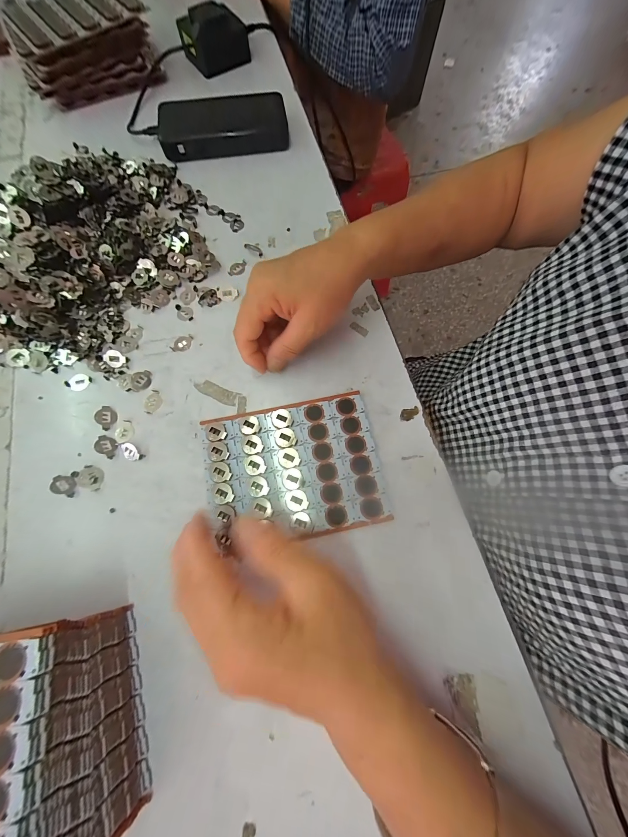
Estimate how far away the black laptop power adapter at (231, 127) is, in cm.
33.4
